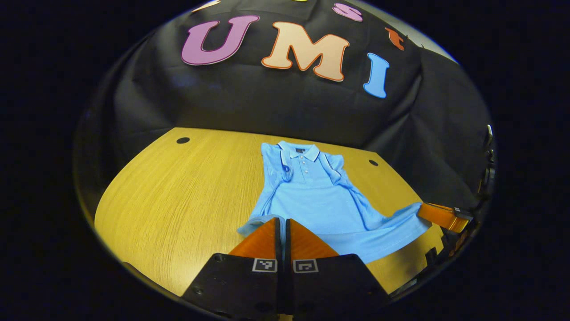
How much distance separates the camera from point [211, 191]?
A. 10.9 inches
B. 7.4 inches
A. 10.9 inches
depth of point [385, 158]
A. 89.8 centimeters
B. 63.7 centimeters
B. 63.7 centimeters
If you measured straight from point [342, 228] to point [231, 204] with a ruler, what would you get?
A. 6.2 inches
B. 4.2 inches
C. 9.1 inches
C. 9.1 inches
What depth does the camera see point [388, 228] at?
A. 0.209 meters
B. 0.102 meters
A. 0.209 meters
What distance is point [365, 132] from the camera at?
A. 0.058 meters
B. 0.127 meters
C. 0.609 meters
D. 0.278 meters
C. 0.609 meters
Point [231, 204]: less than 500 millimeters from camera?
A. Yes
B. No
A. Yes
